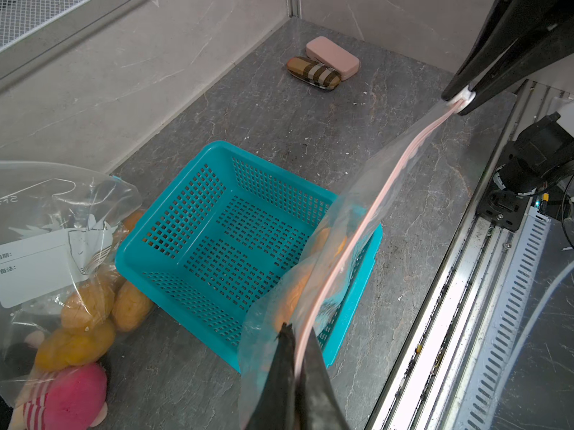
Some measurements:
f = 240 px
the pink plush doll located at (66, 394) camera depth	35.7 centimeters.
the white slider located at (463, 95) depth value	14.4 centimeters.
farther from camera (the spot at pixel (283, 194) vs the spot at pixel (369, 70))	The spot at pixel (369, 70).
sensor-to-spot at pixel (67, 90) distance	48.3 centimeters.
